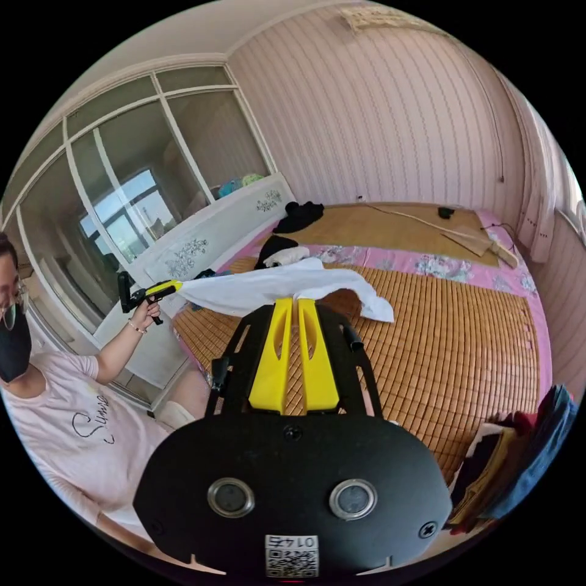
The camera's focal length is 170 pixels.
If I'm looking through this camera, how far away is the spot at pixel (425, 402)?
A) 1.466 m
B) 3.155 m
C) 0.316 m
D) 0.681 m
C
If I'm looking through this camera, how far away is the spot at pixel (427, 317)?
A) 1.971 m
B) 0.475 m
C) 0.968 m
B
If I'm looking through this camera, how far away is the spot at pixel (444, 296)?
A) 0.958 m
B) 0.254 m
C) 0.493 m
C
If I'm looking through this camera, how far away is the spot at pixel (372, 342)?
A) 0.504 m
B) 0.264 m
A
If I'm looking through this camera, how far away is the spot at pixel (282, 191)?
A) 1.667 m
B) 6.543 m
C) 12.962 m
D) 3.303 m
A
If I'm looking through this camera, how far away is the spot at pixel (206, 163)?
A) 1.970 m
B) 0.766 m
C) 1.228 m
C
